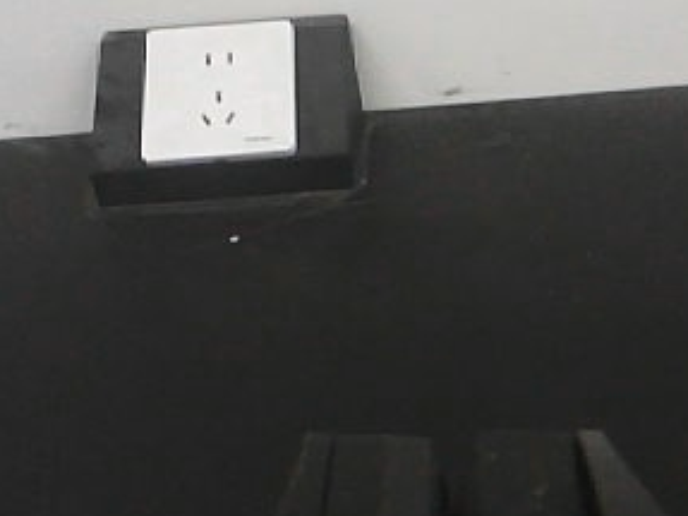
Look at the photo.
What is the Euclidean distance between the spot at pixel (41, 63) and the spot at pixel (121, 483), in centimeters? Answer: 32.3cm
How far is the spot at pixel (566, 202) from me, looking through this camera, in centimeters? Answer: 62.9cm
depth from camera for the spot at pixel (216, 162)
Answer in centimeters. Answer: 66.7cm
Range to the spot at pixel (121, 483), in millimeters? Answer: 510mm
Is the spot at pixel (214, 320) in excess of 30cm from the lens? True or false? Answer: True
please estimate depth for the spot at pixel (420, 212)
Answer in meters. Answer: 0.641m
